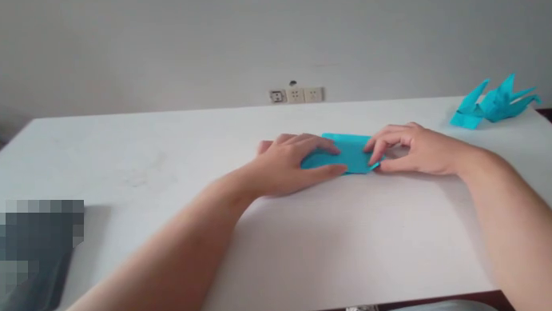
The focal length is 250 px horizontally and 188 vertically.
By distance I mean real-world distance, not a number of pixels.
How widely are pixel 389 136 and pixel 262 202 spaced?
0.200 m

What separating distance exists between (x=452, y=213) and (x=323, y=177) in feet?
0.565

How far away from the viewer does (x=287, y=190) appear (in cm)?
29.3

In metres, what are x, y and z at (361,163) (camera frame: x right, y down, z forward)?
(0.118, 0.012, 0.342)

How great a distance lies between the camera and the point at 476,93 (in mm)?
377

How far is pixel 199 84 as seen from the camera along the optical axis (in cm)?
133.9

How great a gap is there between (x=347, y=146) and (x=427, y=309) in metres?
0.440

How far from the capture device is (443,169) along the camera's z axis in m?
0.263

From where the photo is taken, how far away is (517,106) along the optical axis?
15.12 inches

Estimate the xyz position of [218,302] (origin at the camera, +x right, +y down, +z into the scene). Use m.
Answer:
(-0.059, 0.183, 0.216)

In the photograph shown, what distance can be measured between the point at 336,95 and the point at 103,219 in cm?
115.2

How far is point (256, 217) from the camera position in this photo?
0.294 m

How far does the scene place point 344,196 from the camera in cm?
30.3

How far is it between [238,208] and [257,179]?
4.5 centimetres

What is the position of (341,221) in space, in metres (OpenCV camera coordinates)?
(0.075, 0.099, 0.271)

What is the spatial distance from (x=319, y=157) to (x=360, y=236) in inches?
6.63

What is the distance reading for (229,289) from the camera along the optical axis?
226 mm

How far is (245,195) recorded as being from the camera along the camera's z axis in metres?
0.271
